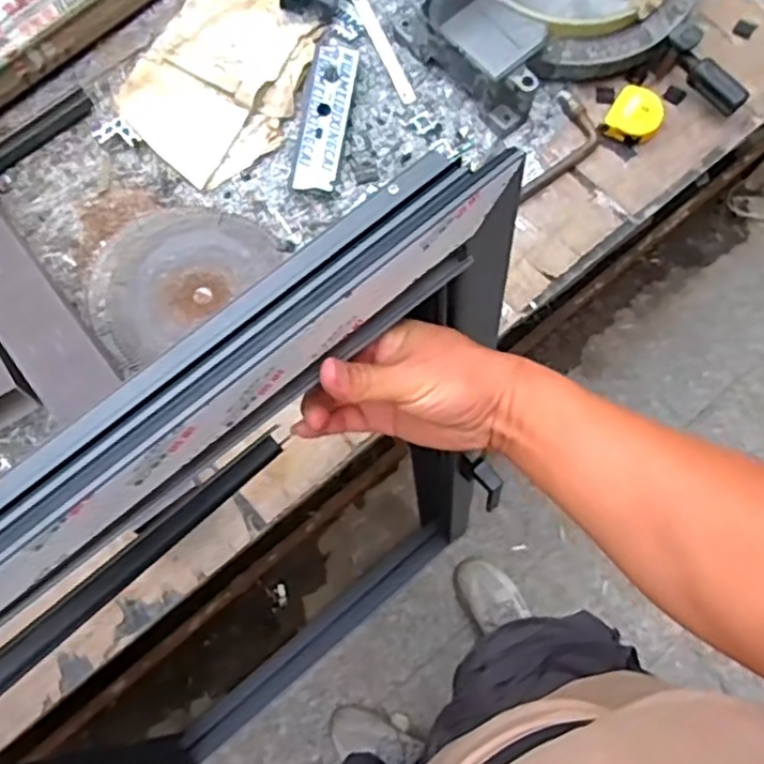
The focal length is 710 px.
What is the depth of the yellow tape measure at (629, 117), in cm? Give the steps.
Endpoints: (649, 88), (618, 141)
Actual span ≈ 8.0 cm
Apparent span = √((649 - 618)² + (141 - 88)²) = 61 px
Distance from the camera = focal length × actual span / apparent span = 710 × 8.0 / 61 = 93.1 cm
